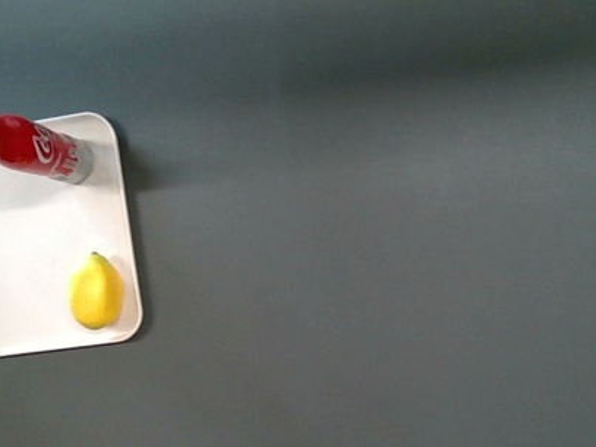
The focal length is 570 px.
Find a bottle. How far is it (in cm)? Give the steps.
Position in the image: (21, 144)
Opposite edges: (7, 165), (25, 119)
Size in pixels = sqrt((25 - 7)^2 + (165 - 119)^2) = 49 px
Actual size ≈ 4.8 cm
Distance from the camera = focal length * actual size / size in pixels = 570 * 4.8 / 49 = 55.8 cm
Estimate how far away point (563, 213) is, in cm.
61.2
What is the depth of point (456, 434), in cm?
63.8
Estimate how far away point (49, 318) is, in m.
0.670
